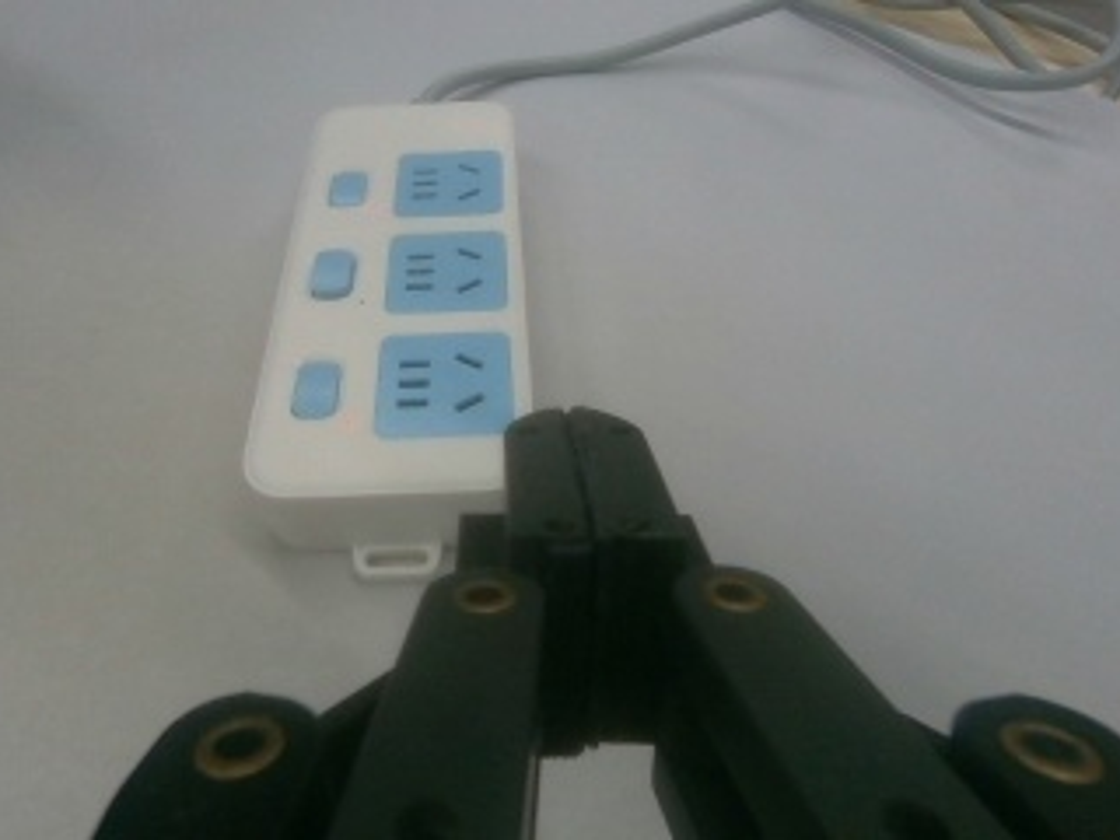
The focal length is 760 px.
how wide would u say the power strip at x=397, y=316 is Something like 75 mm.
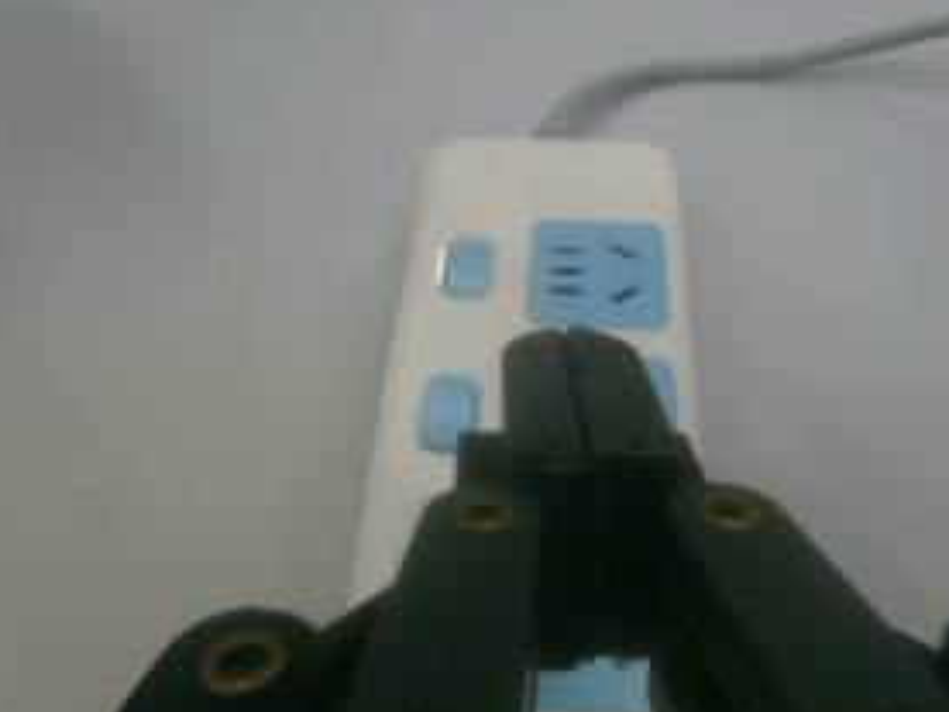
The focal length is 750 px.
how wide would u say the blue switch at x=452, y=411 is Something like 12 mm.
